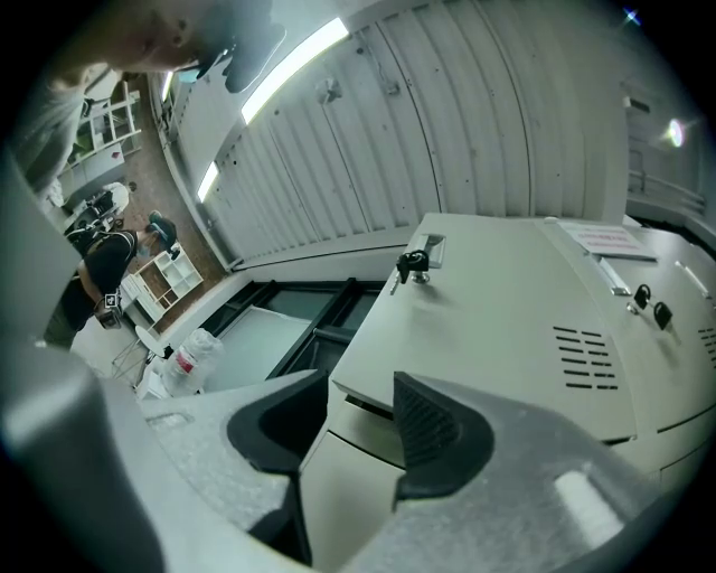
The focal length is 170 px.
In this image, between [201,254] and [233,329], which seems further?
[201,254]

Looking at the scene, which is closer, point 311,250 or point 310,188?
point 310,188

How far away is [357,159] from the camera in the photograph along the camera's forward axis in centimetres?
131.9

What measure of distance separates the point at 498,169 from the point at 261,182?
2.70 m

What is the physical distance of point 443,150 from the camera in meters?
0.99

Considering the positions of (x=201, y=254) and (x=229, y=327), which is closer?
(x=229, y=327)

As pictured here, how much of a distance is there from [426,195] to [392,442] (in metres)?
1.58

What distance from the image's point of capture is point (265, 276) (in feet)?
9.90

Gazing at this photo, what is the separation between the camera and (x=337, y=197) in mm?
1663

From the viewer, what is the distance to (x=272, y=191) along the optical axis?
198.5 centimetres

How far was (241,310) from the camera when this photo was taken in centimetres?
236.1

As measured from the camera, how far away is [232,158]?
1.86 m

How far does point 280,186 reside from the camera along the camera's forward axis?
186.8 centimetres

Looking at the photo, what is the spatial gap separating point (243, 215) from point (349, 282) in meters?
2.55

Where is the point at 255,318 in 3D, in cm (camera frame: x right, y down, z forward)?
(-141.9, 41.9, 211.4)

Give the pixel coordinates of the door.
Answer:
(503, 315)

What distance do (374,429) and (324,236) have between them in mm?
2177

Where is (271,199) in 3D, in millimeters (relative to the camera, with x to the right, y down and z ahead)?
(-1236, -1255, 2092)
